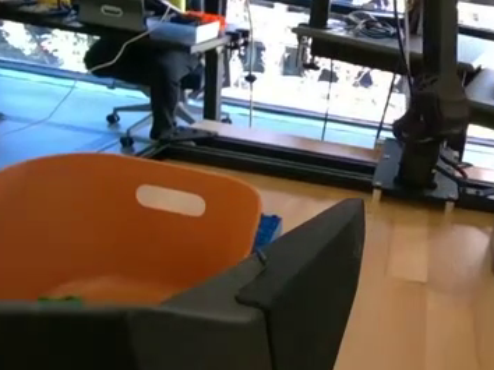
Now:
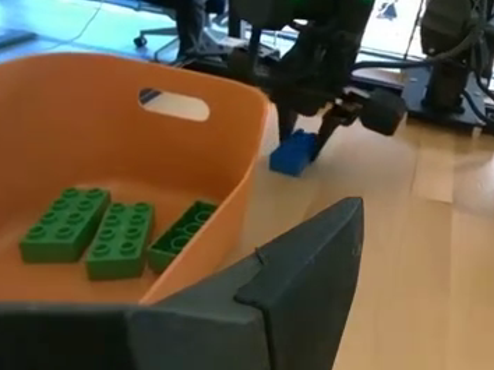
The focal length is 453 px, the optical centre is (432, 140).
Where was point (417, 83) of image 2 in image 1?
[390, 159]
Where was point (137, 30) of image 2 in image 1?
[110, 107]
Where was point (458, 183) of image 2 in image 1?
[432, 261]
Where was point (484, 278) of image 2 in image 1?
[461, 362]
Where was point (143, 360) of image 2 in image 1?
on the gripper
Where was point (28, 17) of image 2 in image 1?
out of view
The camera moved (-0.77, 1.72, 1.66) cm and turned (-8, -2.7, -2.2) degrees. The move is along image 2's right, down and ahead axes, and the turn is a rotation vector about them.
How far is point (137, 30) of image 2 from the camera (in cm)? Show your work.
Same point in image 1: (110, 107)
Lens distortion: small
Without the rotation = (110, 107) rotated by (8, 2.7, 2.2) degrees = (137, 32)
Parallax in y = 32 - 30 = 2 px, too small to triangulate
Depth by eye ≈ 279.0 cm
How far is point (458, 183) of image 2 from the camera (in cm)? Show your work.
Same point in image 1: (432, 261)
Lens distortion: small
Without the rotation = (432, 261) rotated by (8, 2.7, 2.2) degrees = (450, 196)
Parallax in y = 196 - 183 = 13 px
Pixels from centre = 196 - 140 = 56 px
Depth = (focal length * move down - pixels from centre * move ahead) / parallax = (453 * 1.72 - 56 * 1.66) / 13 = (779.16 - 92.96) / 13 = 686.2 / 13 = 52.8 cm
